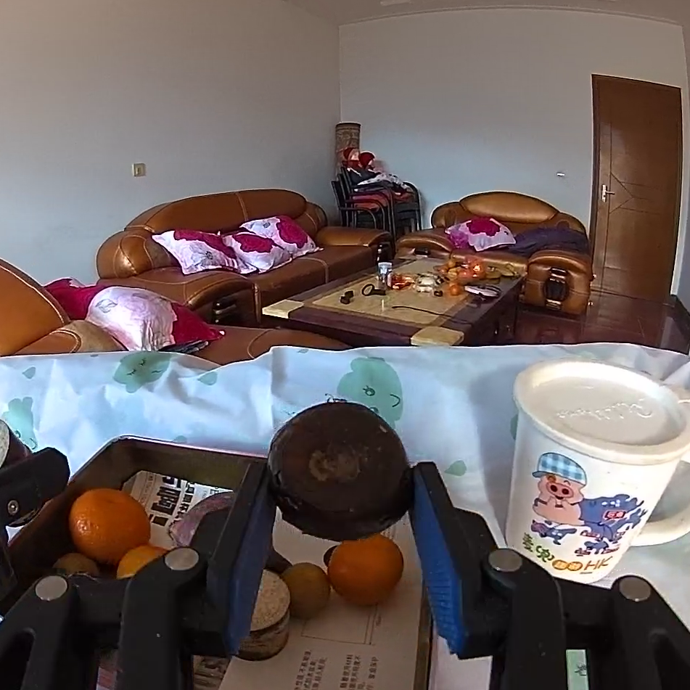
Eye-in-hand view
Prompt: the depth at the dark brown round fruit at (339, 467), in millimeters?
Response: 109mm

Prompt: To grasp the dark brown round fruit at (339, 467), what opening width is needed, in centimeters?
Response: 3.5cm

